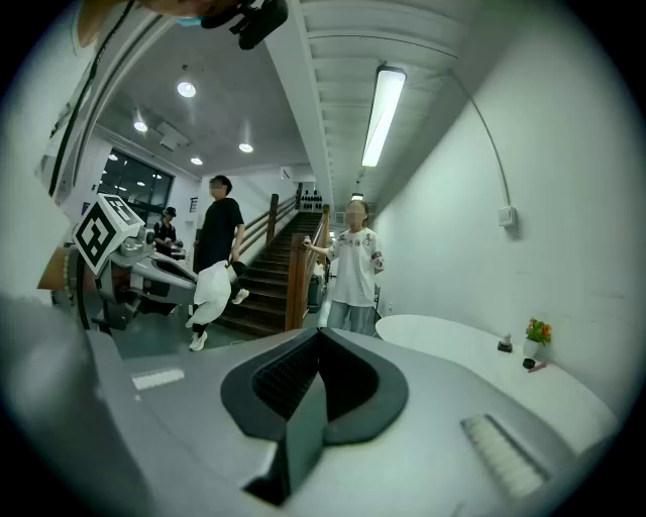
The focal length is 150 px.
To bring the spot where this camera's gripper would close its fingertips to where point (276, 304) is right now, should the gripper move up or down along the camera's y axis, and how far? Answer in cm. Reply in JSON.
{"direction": "down", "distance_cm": 64.9}

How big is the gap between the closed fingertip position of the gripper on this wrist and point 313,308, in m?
2.596

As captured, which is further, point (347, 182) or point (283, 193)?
point (283, 193)

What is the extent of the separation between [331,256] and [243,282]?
168.5 centimetres

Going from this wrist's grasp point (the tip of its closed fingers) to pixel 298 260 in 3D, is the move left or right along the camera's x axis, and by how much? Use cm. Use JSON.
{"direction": "left", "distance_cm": 22.0}

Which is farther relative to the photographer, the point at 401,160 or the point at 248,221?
the point at 248,221

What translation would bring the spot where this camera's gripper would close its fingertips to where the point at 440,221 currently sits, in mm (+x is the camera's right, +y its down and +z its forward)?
(981, -331, 947)

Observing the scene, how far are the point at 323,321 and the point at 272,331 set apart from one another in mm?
889

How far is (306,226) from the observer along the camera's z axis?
4.364m

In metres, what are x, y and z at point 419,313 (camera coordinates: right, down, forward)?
(0.937, 0.559, 1.271)

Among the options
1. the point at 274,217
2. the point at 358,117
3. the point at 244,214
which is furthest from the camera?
the point at 274,217

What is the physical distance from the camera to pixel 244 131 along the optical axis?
12.188 ft

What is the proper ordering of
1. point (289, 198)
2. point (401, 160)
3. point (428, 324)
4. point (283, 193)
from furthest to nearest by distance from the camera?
point (289, 198)
point (283, 193)
point (401, 160)
point (428, 324)

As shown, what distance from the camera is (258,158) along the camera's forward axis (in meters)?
5.145

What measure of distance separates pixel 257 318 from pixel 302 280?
3.308 ft

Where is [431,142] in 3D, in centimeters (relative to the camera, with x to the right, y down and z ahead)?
(103.5, -106.4, 106.0)

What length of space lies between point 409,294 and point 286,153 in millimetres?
5819

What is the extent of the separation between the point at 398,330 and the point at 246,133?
5.972 meters

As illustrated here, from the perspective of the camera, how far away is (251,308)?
190.6 centimetres

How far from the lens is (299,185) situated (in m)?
5.627

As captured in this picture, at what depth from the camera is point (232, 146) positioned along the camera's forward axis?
172.95 inches

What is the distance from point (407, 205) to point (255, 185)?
286.2 cm

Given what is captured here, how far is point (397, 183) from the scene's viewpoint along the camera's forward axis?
2.100 m

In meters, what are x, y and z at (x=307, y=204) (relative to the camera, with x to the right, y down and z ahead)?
(-0.595, -2.091, 6.054)

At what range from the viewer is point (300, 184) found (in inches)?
222.69

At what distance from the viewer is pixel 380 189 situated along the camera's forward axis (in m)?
2.801

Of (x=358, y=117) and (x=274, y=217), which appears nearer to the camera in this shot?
(x=358, y=117)
